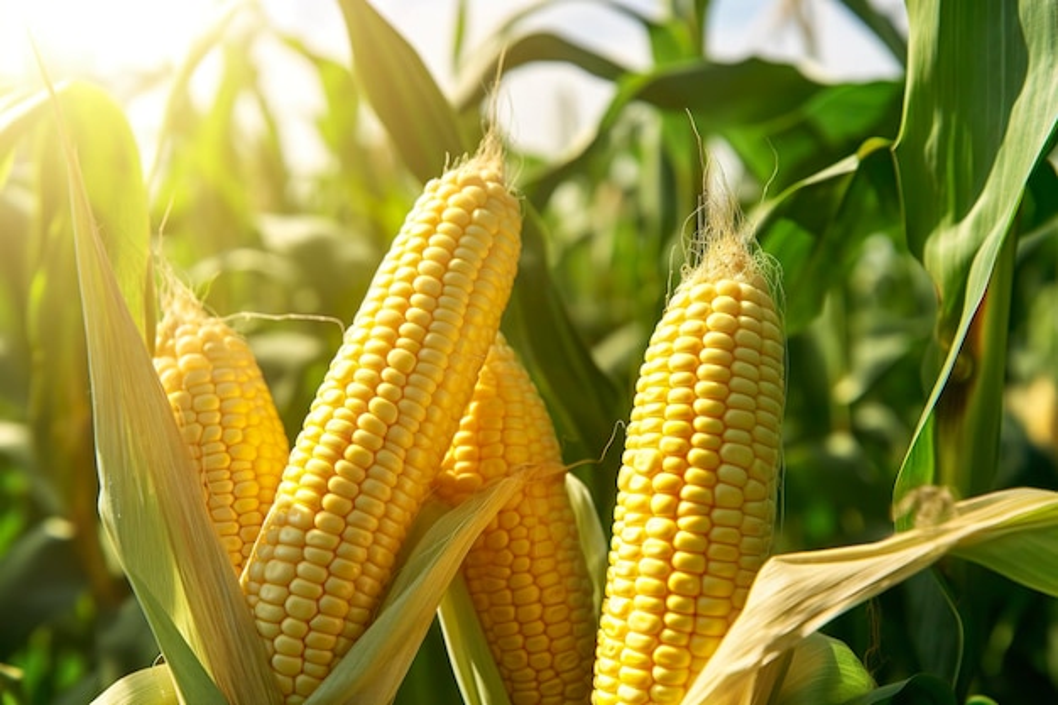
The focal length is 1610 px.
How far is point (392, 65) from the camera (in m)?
0.671
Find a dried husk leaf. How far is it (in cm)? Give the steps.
Position in the image: (156, 496)
Opposite edges: (59, 115), (222, 699)
Size in pixels = sqrt((222 - 59)^2 + (699 - 115)^2) = 606 px
Actual size: about 19.0 cm
Distance = focal length * actual size / size in pixels = 1610 * 19.0 / 606 = 50.5 cm
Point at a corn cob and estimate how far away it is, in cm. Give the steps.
Position in the image: (381, 420)
Opposite edges: (279, 683), (497, 146)
Size in pixels = sqrt((497 - 279)^2 + (683 - 146)^2) = 580 px
Actual size: about 18.7 cm
Distance = focal length * actual size / size in pixels = 1610 * 18.7 / 580 = 51.9 cm
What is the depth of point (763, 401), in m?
0.498
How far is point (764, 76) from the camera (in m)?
0.796
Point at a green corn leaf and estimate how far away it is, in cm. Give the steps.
Position in the image: (702, 103)
Opposite edges: (526, 185), (807, 76)
Size in pixels = sqrt((807 - 526)^2 + (185 - 76)^2) = 301 px
Actual size: about 14.9 cm
Distance = focal length * actual size / size in pixels = 1610 * 14.9 / 301 = 79.7 cm
